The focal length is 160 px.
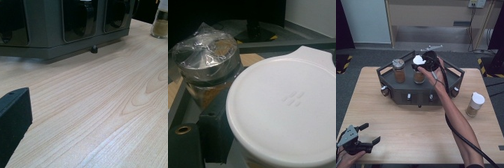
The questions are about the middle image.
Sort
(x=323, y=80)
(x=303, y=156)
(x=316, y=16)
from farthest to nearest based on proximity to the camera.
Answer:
(x=316, y=16) → (x=323, y=80) → (x=303, y=156)

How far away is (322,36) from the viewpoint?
1508 millimetres

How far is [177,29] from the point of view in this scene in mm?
1498

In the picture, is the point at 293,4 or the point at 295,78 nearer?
the point at 295,78

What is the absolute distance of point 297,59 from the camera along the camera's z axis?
3.72 inches

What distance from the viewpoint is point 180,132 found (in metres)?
0.070

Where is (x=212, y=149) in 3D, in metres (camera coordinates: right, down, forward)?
(-0.018, 0.030, 0.077)

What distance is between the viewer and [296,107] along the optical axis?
2.86 inches

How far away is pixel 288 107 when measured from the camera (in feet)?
0.240

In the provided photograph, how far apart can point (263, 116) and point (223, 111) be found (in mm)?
20

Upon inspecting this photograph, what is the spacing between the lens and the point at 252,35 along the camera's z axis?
5.192 ft

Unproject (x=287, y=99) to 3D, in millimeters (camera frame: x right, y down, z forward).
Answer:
(17, 7, 77)

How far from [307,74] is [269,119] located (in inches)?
1.33

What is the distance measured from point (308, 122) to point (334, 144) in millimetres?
13

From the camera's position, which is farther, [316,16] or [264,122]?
[316,16]

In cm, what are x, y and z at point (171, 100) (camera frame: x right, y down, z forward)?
(-20.7, 4.3, 44.9)

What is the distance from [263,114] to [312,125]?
0.021 metres

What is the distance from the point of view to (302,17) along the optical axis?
5.191ft

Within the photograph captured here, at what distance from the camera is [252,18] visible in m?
1.478

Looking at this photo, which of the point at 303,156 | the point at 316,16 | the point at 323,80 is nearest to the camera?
the point at 303,156

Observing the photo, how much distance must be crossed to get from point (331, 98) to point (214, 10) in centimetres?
173.1

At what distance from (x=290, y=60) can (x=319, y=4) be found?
154.9cm

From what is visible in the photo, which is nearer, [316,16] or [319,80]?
[319,80]
